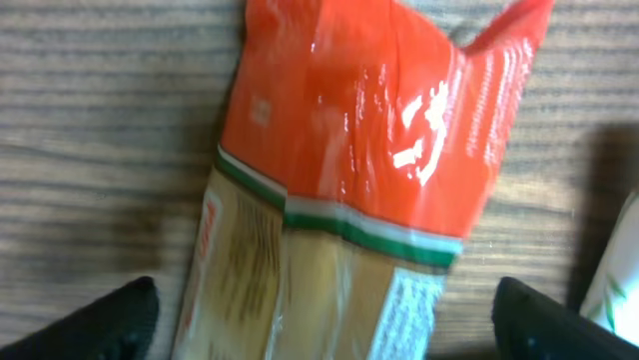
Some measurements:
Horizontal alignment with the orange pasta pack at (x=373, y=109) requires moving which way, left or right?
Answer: right
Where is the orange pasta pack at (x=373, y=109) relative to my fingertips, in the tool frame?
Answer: 0.5 inches right, 2.1 inches up, 0.2 inches forward
